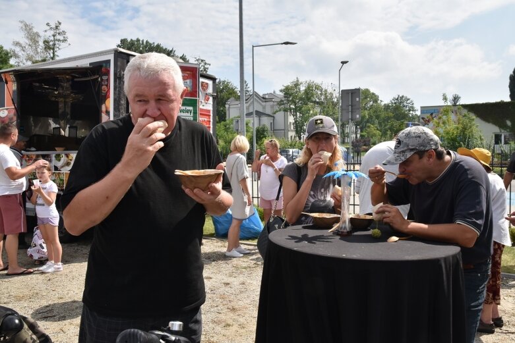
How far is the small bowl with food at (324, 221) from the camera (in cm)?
262.9
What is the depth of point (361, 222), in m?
2.58
